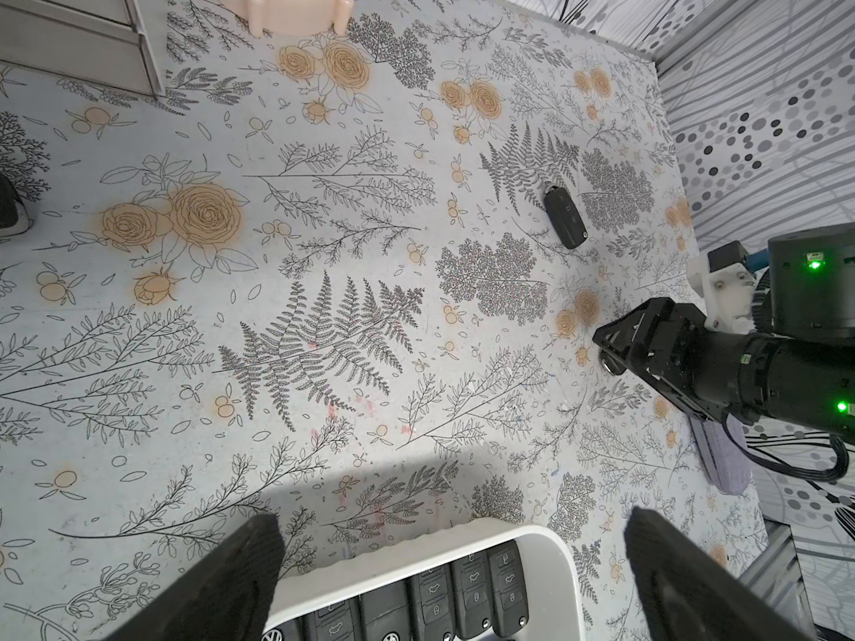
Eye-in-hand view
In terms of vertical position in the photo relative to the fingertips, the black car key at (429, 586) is further down.
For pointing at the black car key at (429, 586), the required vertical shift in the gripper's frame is down.
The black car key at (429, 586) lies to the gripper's left.
